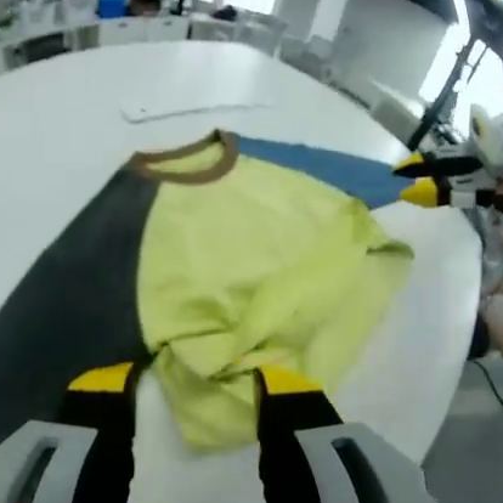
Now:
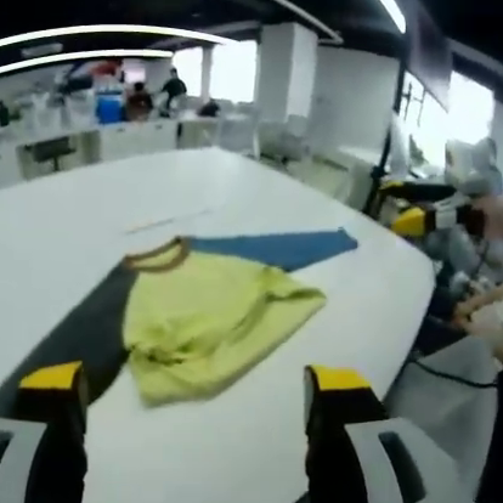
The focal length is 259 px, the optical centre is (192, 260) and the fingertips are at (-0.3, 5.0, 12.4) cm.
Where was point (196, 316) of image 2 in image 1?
[259, 269]
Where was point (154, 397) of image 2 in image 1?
[197, 439]
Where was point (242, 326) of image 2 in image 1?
[333, 297]
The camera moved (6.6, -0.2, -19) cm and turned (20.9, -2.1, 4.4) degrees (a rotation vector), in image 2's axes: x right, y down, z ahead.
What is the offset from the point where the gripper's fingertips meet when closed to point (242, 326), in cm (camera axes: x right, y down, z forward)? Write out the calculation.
In image 1: (333, 297)
Lens distortion: too large to triangulate
Depth: about 35.2 cm
Right of the camera: about 7.0 cm
Down from the camera: about 9.2 cm
Offset = (right, down, depth) - fingertips = (7.0, 9.2, 35.2) - (-0.3, 5.0, 12.4) = (7.3, 4.2, 22.8) cm
If I closed now, would that point be between the fingertips? no
